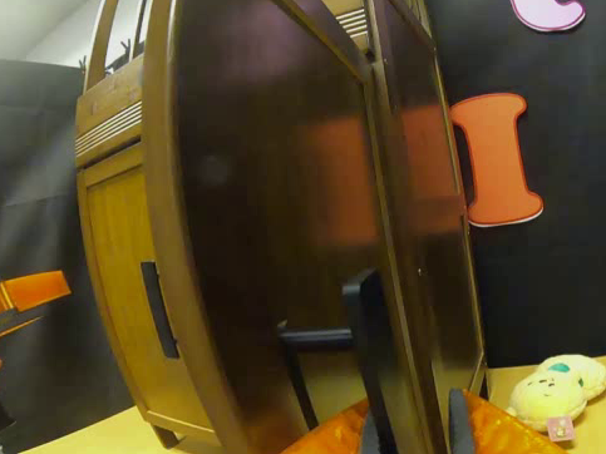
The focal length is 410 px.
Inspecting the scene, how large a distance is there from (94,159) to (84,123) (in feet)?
0.289

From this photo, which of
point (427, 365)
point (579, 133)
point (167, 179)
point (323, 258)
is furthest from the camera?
point (579, 133)

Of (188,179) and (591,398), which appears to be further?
(591,398)

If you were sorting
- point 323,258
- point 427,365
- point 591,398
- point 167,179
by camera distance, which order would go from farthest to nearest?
1. point 591,398
2. point 427,365
3. point 323,258
4. point 167,179

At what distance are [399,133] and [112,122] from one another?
0.456 metres

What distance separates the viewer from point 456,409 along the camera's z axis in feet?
0.363

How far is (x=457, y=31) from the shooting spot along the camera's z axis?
754mm

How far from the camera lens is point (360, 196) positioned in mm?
276

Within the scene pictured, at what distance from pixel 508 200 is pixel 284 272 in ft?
2.383

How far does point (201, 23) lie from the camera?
4.26 inches

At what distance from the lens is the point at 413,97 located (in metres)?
0.444

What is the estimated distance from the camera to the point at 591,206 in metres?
0.653

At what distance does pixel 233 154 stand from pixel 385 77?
285 millimetres

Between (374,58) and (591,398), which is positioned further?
(591,398)

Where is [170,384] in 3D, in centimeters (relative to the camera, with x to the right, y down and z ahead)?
(-23.3, 28.3, 59.0)

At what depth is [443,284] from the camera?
43.9 centimetres

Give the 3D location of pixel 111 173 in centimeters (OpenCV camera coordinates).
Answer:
(-31.3, -9.2, 58.6)

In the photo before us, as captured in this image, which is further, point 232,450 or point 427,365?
point 427,365

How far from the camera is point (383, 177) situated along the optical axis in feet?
1.132

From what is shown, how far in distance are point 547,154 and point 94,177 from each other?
33.89 inches

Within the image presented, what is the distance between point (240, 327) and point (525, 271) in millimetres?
788

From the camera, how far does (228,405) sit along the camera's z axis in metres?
0.098

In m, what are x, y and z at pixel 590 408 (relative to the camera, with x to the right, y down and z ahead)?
(0.457, 0.359, 0.480)
